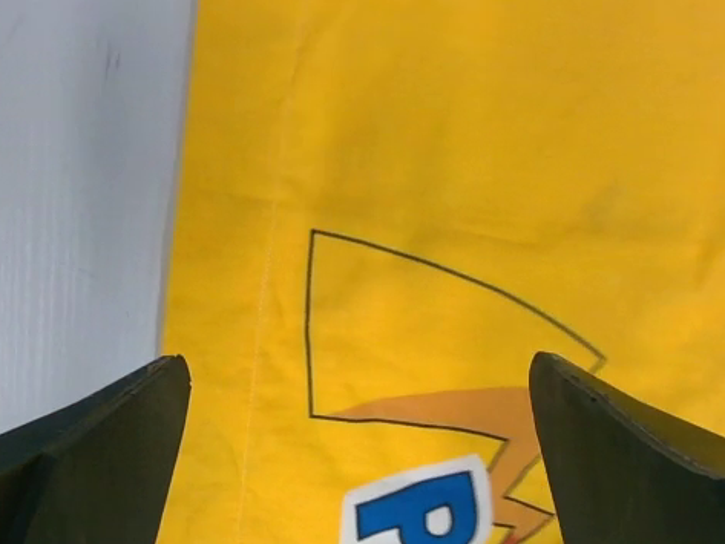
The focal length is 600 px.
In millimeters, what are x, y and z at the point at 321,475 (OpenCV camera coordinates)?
(-20, 100, 290)

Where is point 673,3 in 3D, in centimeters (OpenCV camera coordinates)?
(14.7, -12.6, 28.7)

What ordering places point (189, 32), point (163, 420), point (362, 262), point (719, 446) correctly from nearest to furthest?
1. point (719, 446)
2. point (163, 420)
3. point (189, 32)
4. point (362, 262)

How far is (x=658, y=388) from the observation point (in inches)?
12.70

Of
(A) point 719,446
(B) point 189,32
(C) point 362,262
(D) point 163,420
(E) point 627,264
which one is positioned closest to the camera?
(A) point 719,446

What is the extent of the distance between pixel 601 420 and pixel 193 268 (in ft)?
0.64

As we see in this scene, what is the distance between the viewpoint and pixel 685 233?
0.31 meters

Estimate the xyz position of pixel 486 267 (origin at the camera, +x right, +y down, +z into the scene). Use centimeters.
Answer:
(6.0, -0.2, 28.9)

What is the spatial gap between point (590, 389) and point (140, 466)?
0.294 feet

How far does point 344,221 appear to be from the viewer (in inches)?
10.66

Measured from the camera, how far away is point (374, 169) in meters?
0.27

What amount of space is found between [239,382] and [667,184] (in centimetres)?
23.1

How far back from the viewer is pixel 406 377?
0.29 meters

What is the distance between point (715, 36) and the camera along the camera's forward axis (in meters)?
0.29

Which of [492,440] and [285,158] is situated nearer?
[285,158]

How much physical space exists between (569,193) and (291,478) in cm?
19.3

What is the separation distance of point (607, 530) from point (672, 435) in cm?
2.3

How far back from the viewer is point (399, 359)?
0.29 m

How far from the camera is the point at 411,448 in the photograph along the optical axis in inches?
11.74

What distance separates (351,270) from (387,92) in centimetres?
8.0

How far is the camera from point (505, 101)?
277 mm

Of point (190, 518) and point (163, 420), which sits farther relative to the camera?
point (190, 518)

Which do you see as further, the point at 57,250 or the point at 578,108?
the point at 578,108
